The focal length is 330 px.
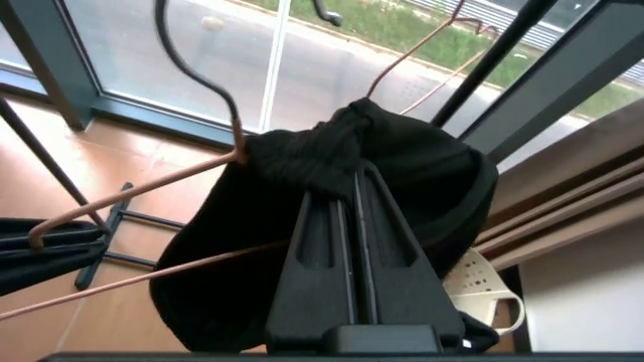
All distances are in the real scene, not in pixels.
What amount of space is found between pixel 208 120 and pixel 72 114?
51.1cm

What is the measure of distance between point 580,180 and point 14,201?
76.20 inches

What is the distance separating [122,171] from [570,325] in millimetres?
1841

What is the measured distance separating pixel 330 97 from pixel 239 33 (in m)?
0.406

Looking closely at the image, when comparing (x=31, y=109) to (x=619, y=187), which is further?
(x=31, y=109)

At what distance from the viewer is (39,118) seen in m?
1.325

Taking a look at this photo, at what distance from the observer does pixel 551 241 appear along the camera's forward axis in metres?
1.141

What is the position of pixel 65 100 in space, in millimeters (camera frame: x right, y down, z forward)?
(-940, -303, 1188)

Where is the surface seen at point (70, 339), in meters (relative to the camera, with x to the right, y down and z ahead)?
(-0.777, 0.491, 1.001)

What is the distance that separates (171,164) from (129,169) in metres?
0.160

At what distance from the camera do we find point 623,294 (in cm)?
105.7

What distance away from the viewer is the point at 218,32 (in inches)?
43.78

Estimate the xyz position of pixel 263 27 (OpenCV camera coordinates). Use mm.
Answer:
(-191, -514, 1080)

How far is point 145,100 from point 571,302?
75.94 inches

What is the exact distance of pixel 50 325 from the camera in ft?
3.291

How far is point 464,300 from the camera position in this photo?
1246mm

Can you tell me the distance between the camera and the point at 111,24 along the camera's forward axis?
111.8 centimetres

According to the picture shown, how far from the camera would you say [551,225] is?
1154mm

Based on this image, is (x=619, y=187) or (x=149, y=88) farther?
(x=149, y=88)

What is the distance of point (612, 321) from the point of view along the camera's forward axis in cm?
107.7

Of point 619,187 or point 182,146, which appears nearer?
point 619,187
